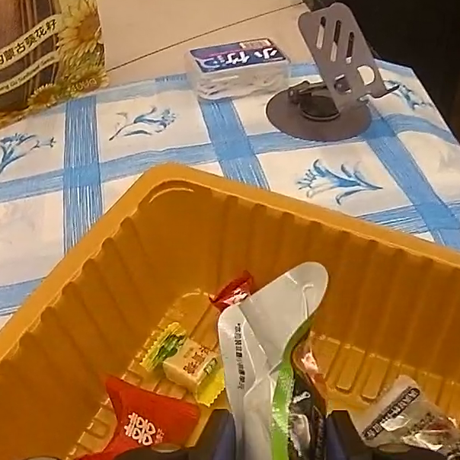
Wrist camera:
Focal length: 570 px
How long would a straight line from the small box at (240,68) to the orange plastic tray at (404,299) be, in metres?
0.280 metres
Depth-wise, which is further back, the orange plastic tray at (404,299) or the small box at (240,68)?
The small box
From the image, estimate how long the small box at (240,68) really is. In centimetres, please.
8.8 centimetres
